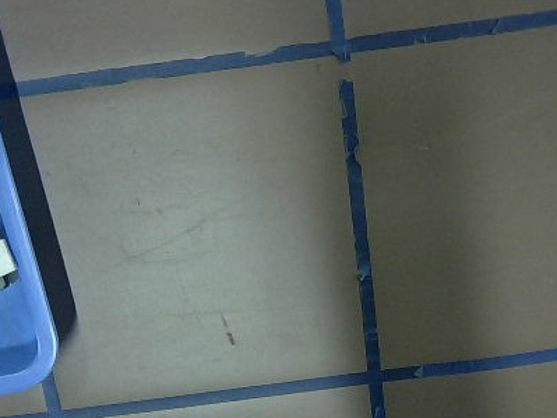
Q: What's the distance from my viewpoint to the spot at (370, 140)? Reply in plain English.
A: The distance between the camera and the spot at (370, 140) comes out to 446 mm.
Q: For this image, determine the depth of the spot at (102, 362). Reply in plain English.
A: The spot at (102, 362) appears at a camera distance of 476 mm.
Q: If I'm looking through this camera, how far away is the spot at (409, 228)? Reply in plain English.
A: The camera is separated from the spot at (409, 228) by 457 mm.
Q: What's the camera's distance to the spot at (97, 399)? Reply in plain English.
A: In camera coordinates, the spot at (97, 399) has a depth of 481 mm.
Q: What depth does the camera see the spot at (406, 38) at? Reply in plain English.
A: In this image, the depth of the spot at (406, 38) is roughly 434 mm.
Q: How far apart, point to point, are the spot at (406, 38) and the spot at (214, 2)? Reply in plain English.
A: Between the spot at (406, 38) and the spot at (214, 2), the distance is 129 mm.
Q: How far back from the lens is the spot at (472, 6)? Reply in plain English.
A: The distance between the lens and the spot at (472, 6) is 430 mm.
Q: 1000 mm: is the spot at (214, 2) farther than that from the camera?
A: no
